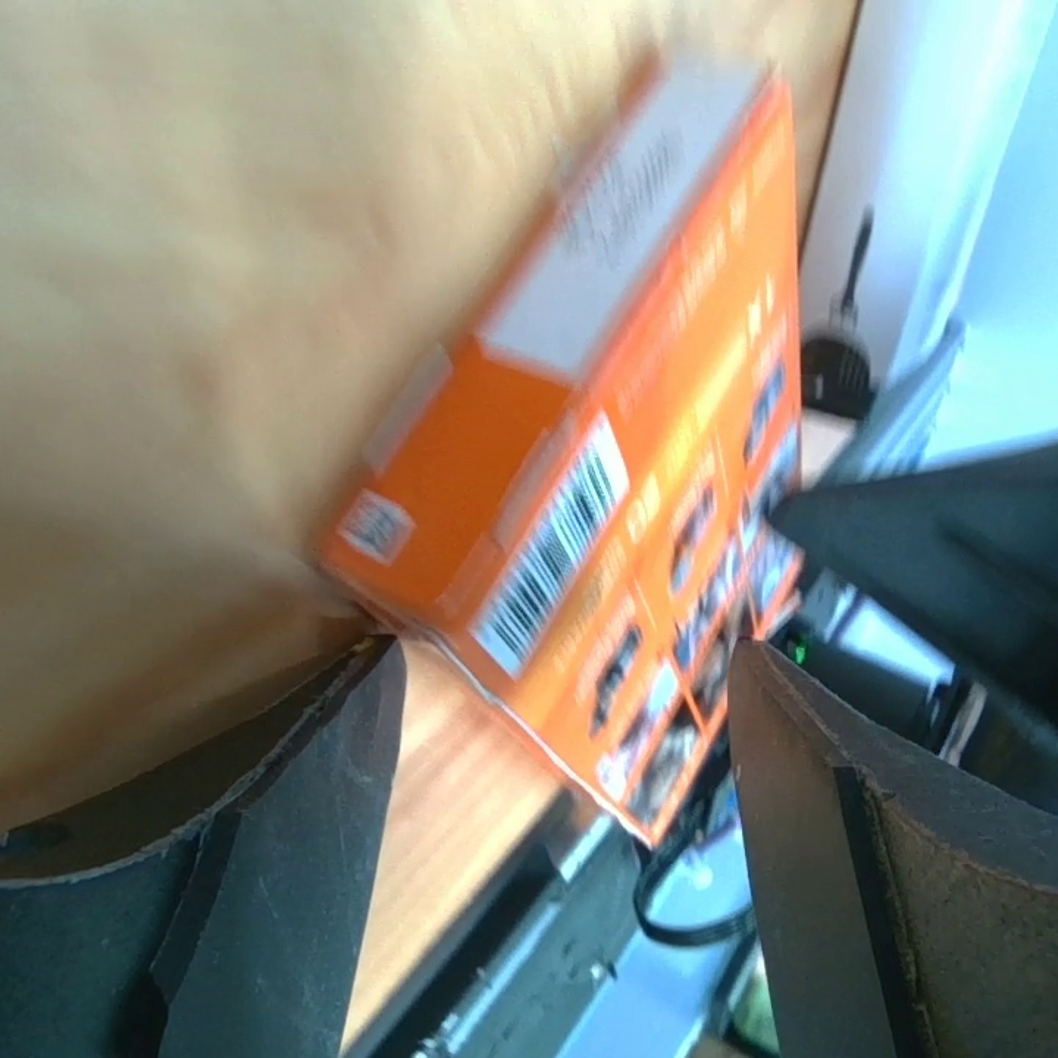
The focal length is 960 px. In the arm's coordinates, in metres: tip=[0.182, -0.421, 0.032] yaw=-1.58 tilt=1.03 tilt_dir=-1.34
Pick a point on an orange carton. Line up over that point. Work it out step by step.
Orange carton: pixel (523, 526)
Where the gripper would land: (558, 658)
Gap right in the image ≈ -0.008 m
Gap up in the image ≈ 0.031 m
Image right, in the arm's axes = (cos(yaw), sin(yaw)) = (cos(-1.58), sin(-1.58)) = (-0.009, -1.000)
Image up, in the arm's axes = (-sin(yaw), cos(yaw)) = (1.000, -0.009)
Move = gap right × image right + gap up × image up = -0.008 × (-0.009, -1.000) + 0.031 × (1.000, -0.009) = (0.031, 0.008) m
Goal = tip + move = (0.182, -0.421) + (0.031, 0.008) = (0.213, -0.413) m
Length of the move = √(0.031² + 0.008²) = 0.032 m
Already lined up (within 0.02 m)? 0.032 ≥ 0.02, so no
